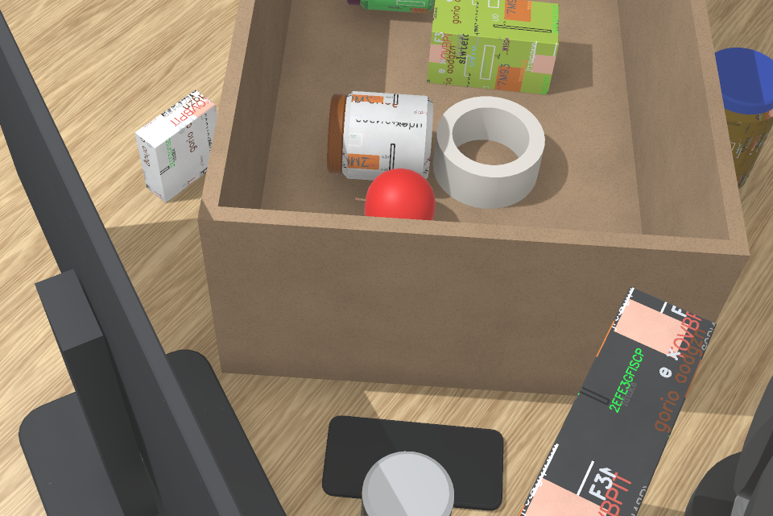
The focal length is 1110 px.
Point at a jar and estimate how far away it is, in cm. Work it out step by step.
Position in the image: (378, 134)
Endpoints: (328, 133), (430, 140)
Apparent size = sqrt((430 - 328)^2 + (140 - 133)^2) = 102 px
Actual size ≈ 9.7 cm
Distance from the camera = focal length * actual size / apparent size = 1110 * 9.7 / 102 = 105.6 cm
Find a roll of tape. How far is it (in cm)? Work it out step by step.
Position in the image: (493, 127)
Endpoints: (481, 207), (495, 97)
Apparent size = sqrt((495 - 481)^2 + (207 - 97)^2) = 111 px
Actual size ≈ 11.6 cm
Distance from the camera = focal length * actual size / apparent size = 1110 * 11.6 / 111 = 116.0 cm
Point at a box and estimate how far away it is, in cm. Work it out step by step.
Position in the image: (494, 44)
Endpoints: (432, 37), (557, 49)
Apparent size = sqrt((557 - 432)^2 + (49 - 37)^2) = 126 px
Actual size ≈ 13.0 cm
Distance from the camera = focal length * actual size / apparent size = 1110 * 13.0 / 126 = 114.5 cm
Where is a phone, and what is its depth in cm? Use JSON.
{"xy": [442, 443], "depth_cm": 93.7}
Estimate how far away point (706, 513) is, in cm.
88.1
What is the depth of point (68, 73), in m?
1.183
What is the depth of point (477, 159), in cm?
113.2
